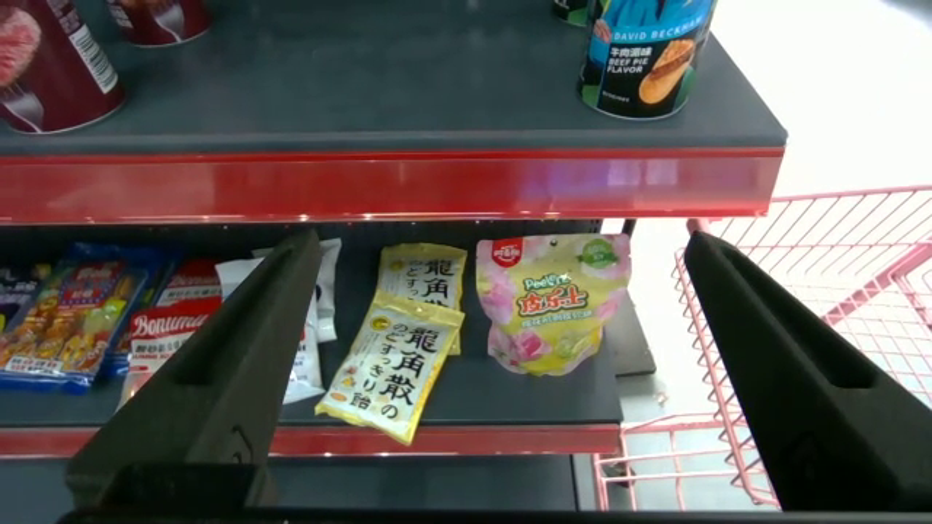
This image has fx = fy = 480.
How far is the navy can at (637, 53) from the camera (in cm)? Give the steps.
True size ≈ 6.1 cm
Endpoints: (588, 45), (697, 64)
Size in pixels = √((697 − 588)² + (64 − 45)²) = 111 px
Distance from the camera = focal length × true size / size in pixels = 480 × 6.1 / 111 = 26.4 cm
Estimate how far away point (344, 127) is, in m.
0.276
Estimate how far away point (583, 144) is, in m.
0.269
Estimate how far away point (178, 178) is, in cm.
27.1
